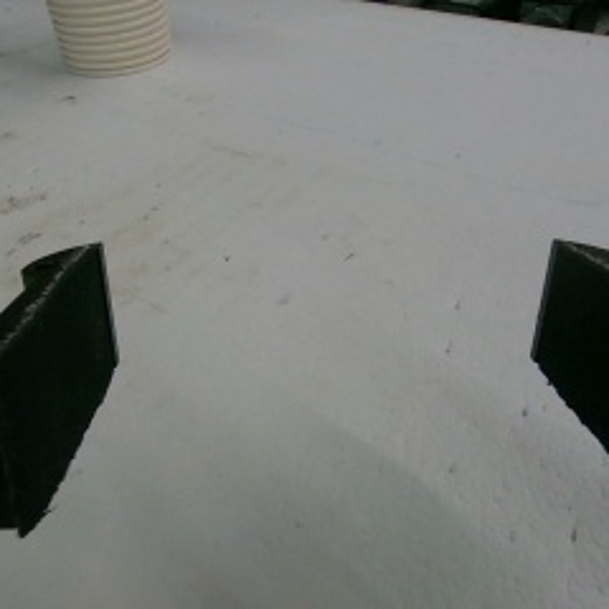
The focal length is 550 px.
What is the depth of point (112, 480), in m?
0.140
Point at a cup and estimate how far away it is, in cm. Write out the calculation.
Pixel: (112, 31)
Endpoints: (57, 38), (168, 38)
Span in the image = 168 - 57 = 111 px
Actual span ≈ 6.9 cm
Distance = focal length * actual span / span in the image = 550 * 6.9 / 111 = 34.2 cm
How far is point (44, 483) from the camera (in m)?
0.077
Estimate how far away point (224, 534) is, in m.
0.128
